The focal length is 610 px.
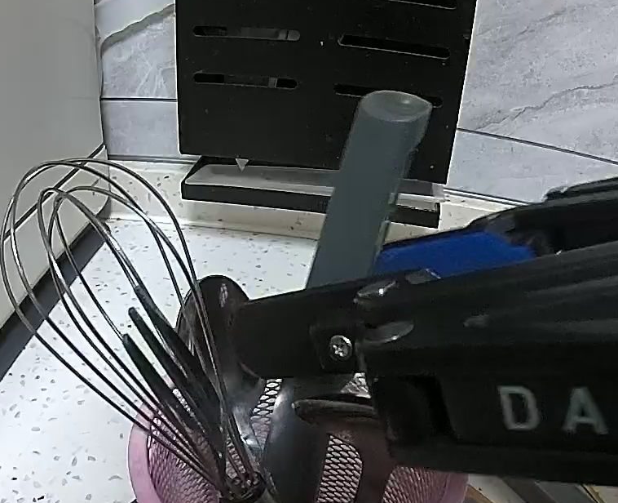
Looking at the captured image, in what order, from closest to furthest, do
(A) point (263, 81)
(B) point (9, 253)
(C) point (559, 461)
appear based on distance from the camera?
(C) point (559, 461) → (B) point (9, 253) → (A) point (263, 81)

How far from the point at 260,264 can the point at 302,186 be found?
0.058m

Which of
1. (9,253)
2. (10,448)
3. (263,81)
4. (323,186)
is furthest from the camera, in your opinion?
(323,186)

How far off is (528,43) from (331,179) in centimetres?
15.1

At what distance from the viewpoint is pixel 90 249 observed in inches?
15.50

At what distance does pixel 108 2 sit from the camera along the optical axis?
36.1cm

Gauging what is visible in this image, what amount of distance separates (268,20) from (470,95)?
0.135 m

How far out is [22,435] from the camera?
25.9 centimetres

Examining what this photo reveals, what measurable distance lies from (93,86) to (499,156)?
26.6cm

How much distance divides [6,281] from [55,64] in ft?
0.413

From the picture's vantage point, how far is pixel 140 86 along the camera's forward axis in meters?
0.395

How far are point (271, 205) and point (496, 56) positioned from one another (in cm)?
16.7

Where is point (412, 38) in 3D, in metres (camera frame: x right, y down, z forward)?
(0.053, -0.114, 0.307)

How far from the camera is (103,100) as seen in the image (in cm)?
40.4

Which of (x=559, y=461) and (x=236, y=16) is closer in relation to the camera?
(x=559, y=461)

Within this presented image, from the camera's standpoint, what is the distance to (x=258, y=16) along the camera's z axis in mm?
313

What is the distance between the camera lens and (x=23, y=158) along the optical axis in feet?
0.984

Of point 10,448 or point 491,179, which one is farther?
point 491,179

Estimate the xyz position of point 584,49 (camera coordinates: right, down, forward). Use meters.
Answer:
(0.168, -0.132, 0.339)

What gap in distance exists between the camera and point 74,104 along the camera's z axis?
1.145ft

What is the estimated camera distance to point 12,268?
0.304 metres

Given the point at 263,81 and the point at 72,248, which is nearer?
the point at 263,81

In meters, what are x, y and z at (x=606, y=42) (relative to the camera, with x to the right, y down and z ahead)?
(0.182, -0.137, 0.332)
